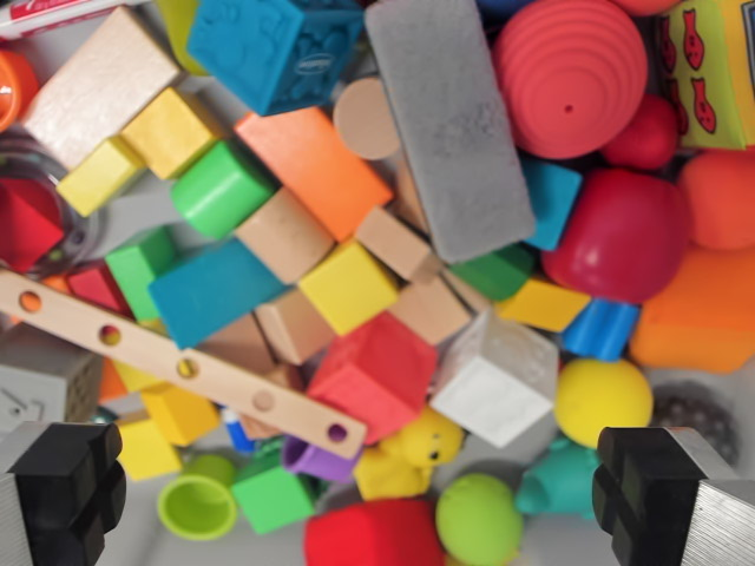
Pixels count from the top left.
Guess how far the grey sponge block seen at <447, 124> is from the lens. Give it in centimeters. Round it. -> 29 cm
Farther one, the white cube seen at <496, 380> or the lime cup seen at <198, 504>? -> the lime cup
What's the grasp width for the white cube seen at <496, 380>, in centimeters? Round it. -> 8 cm
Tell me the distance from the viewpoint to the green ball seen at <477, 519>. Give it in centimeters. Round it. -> 41 cm
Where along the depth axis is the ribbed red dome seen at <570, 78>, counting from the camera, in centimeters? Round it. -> 28 cm
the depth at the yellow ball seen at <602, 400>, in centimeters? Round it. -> 37 cm
